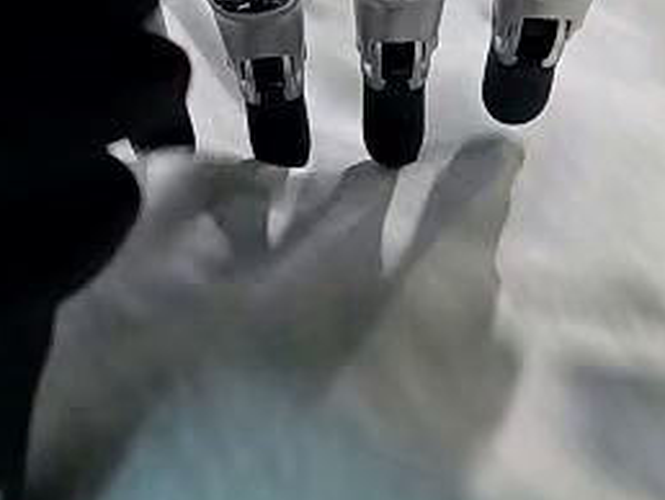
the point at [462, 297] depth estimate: 172 mm
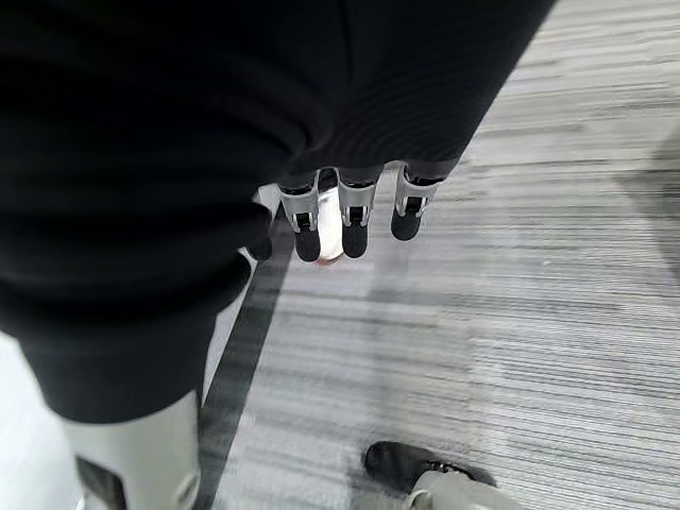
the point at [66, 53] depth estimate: 36 mm
